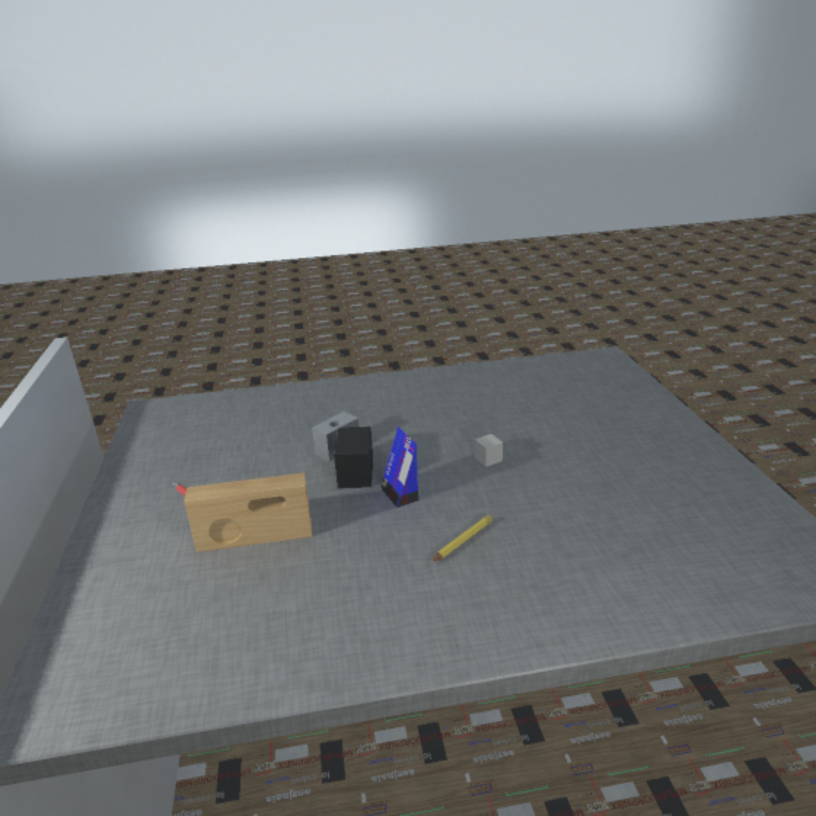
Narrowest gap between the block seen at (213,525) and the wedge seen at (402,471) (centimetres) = 11.2
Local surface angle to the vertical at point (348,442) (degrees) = 90
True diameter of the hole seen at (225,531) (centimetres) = 4.0
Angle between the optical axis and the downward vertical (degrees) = 62
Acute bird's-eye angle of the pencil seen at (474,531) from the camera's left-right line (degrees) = 45
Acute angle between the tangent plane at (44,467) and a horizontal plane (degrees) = 90
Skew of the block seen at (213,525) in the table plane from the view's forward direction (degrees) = 82
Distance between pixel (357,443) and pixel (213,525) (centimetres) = 22.4
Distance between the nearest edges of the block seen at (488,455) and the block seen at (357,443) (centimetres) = 15.2
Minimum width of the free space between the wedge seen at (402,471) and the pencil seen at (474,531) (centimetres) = 9.5
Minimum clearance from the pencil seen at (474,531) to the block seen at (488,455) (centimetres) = 12.5
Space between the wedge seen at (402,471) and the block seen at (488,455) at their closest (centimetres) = 12.3
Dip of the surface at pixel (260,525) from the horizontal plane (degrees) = 90
